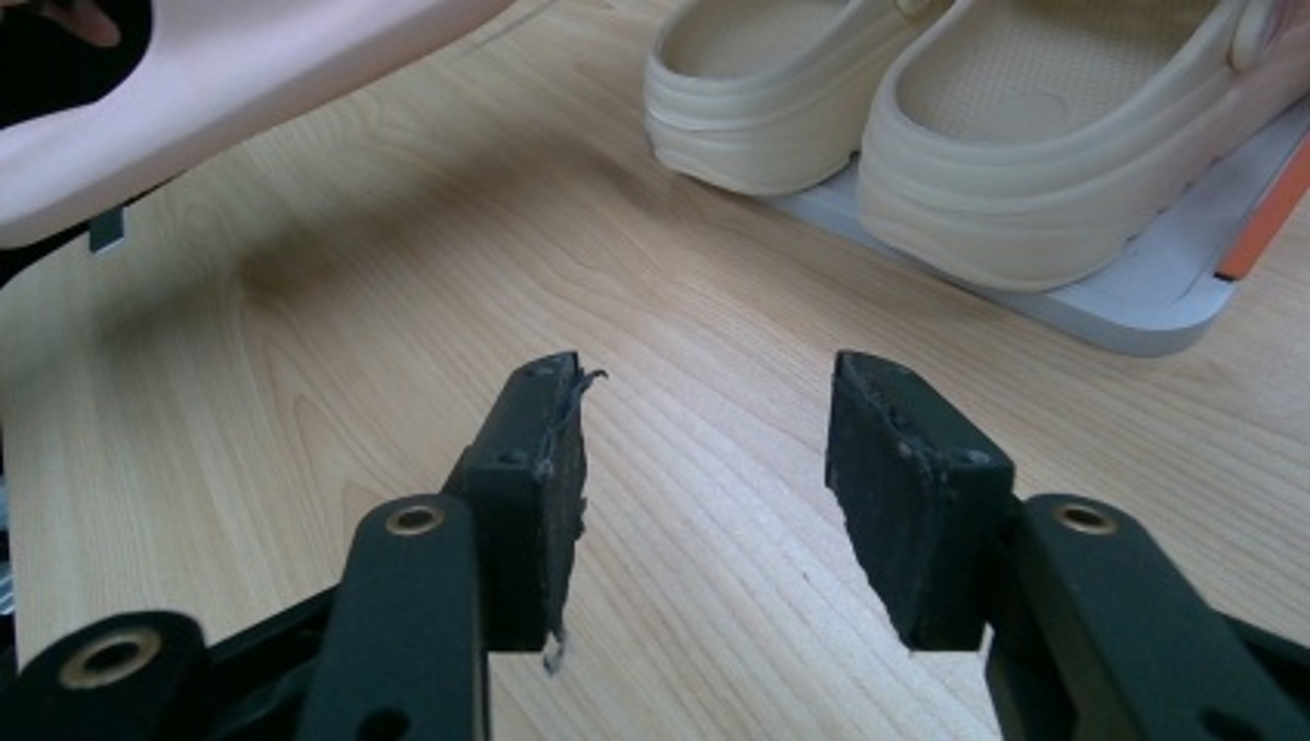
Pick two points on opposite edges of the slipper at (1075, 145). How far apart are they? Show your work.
Physical size: about 12.6 cm
Opposite edges: (863, 145), (1237, 145)
Size in the image = 1237 - 863 = 374 px
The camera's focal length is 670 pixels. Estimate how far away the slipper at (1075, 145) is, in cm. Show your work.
Distance = focal length * physical size / size in the image = 670 * 12.6 / 374 = 22.6 cm
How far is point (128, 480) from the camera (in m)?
0.281
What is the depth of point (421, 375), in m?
0.274
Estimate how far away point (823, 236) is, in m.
0.266
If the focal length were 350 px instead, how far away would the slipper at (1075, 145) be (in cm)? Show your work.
Distance = focal length * physical size / size in the image = 350 * 12.6 / 374 = 11.8 cm
